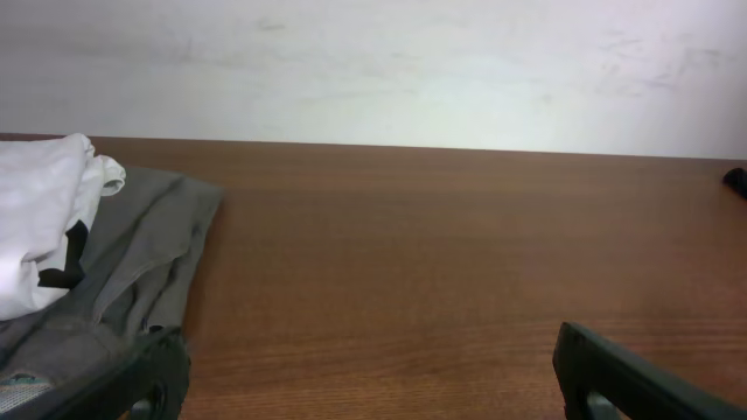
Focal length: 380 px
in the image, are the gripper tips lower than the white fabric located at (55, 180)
yes

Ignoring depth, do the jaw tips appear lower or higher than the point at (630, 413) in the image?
higher

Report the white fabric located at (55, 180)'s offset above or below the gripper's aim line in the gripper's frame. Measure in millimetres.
down 36 millimetres

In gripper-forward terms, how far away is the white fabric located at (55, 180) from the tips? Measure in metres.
0.204 metres

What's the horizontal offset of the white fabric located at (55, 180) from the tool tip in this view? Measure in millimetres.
left 251 millimetres

